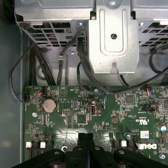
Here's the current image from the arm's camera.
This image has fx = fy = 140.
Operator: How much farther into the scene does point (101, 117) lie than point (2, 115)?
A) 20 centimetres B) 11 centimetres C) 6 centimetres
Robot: C
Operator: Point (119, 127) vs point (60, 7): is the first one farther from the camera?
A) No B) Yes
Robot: B
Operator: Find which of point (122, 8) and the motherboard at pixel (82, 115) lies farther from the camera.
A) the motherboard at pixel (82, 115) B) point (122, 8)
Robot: A
